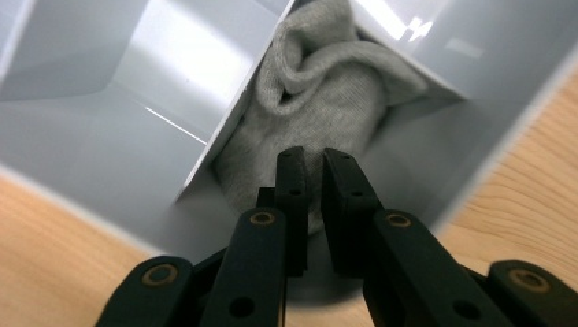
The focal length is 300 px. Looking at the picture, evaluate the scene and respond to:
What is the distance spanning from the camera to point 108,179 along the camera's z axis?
0.091 metres

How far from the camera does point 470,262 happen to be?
16.6 centimetres

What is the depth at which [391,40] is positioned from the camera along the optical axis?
13.6cm

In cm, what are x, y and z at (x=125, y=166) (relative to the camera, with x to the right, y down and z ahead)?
(-5.6, 0.1, 10.1)

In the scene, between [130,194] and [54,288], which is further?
[54,288]

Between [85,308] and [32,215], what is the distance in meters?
0.062

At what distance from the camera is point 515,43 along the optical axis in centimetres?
8.6

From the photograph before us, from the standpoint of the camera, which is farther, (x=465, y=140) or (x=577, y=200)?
(x=577, y=200)

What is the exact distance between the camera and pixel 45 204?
15.7cm

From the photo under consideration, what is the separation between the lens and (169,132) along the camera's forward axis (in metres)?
0.137

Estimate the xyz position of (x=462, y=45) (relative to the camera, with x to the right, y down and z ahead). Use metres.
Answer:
(0.067, -0.045, 0.114)

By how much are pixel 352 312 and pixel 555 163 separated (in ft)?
0.443

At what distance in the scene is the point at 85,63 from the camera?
0.116 metres

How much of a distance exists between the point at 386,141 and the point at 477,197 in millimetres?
85

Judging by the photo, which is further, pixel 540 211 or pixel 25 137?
pixel 540 211

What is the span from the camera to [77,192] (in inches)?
3.12
